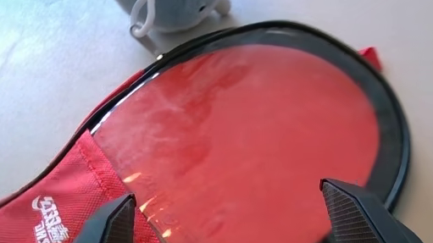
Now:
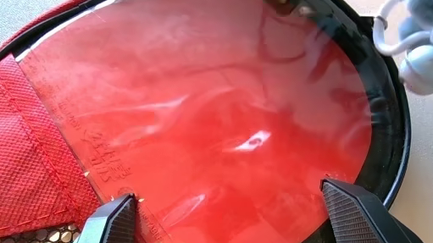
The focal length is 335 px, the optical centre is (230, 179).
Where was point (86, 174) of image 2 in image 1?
[140, 208]
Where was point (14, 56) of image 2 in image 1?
[90, 130]
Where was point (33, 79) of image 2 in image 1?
[102, 145]
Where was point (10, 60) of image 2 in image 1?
[87, 134]
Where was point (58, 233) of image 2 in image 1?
out of view
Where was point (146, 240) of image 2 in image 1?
out of view
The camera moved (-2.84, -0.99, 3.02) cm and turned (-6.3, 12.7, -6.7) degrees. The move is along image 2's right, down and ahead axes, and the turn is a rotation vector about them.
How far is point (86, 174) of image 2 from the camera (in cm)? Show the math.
Match in image 1: (140, 208)
Lens distortion: small
With the camera's turn undone = (140, 208) rotated by (6.3, -12.7, 6.7) degrees = (53, 156)
Shift in x = 53 − 86 = -33 px
Pixels from centre = 53 − 230 = -177 px
Depth = (focal length × move right − pixels from centre × move ahead) ÷ shift = (335 × (-2.84) − (-177) × 3.02) ÷ (-33) = (-951.4 − (-534.54)) ÷ (-33) = -416.86 ÷ (-33) = 12.6 cm
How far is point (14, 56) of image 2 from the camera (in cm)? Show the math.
Match in image 1: (90, 130)
Lens distortion: small
With the camera's turn undone = (90, 130) rotated by (6.3, -12.7, 6.7) degrees = (-3, 59)
Shift in x = -3 − 14 = -17 px
Pixels from centre = -3 − 230 = -233 px
Depth = (focal length × move right − pixels from centre × move ahead) ÷ shift = (335 × (-2.84) − (-233) × 3.02) ÷ (-17) = (-951.4 − (-703.66)) ÷ (-17) = -247.74 ÷ (-17) = 14.6 cm
